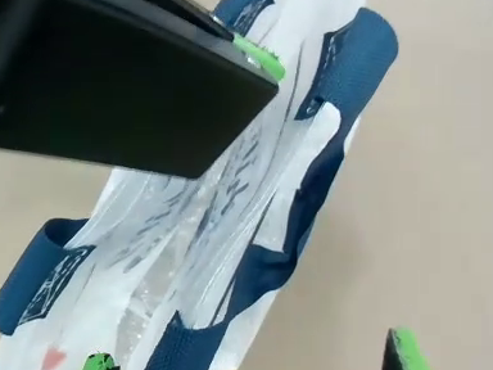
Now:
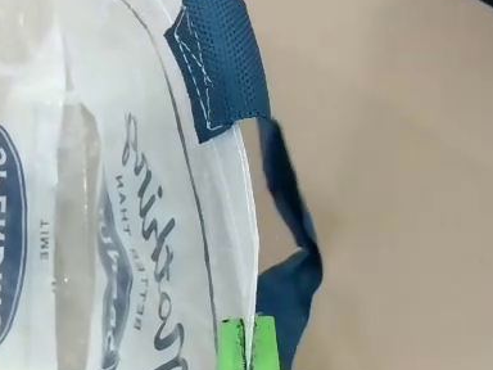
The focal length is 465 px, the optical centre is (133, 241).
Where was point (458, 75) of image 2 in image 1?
[441, 41]
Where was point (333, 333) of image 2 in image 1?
[321, 273]
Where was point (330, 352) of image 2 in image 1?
[319, 292]
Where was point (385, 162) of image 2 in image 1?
[370, 115]
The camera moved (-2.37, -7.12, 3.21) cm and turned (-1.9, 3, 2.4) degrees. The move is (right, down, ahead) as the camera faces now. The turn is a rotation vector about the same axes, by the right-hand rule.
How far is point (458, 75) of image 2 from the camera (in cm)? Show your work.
In image 1: (441, 41)
Lens distortion: too large to triangulate
Depth by eye ~ 34.5 cm
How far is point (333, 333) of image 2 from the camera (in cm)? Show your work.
In image 1: (321, 273)
Lens distortion: too large to triangulate
Depth by eye ~ 37.4 cm
